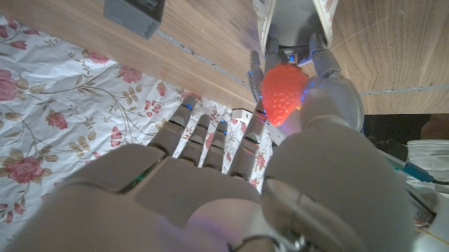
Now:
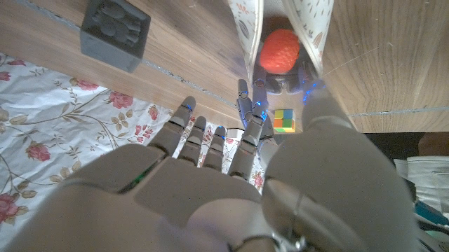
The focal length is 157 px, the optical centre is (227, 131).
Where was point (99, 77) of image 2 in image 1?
[110, 49]
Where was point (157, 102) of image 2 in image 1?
[165, 78]
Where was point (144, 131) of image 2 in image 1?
[153, 106]
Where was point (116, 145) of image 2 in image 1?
[127, 120]
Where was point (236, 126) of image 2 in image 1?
[241, 106]
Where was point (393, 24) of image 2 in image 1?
out of view
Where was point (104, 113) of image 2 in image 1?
[115, 86]
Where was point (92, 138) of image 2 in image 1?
[105, 111]
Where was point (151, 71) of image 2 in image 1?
[162, 43]
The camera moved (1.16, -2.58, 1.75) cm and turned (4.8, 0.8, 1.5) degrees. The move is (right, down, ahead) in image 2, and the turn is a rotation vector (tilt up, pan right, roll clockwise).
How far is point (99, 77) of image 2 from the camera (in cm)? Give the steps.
In image 1: (110, 49)
Lens distortion: small, but non-square pixels can throw off triangulation
Estimated depth ≈ 38.3 cm
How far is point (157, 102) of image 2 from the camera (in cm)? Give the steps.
In image 1: (165, 78)
Lens distortion: small
Without the rotation = (165, 78) rotated by (-4.8, -0.8, -1.5) degrees = (163, 94)
Shift in y = 94 - 102 = -8 px, too small to triangulate
Estimated depth ≈ 51.9 cm
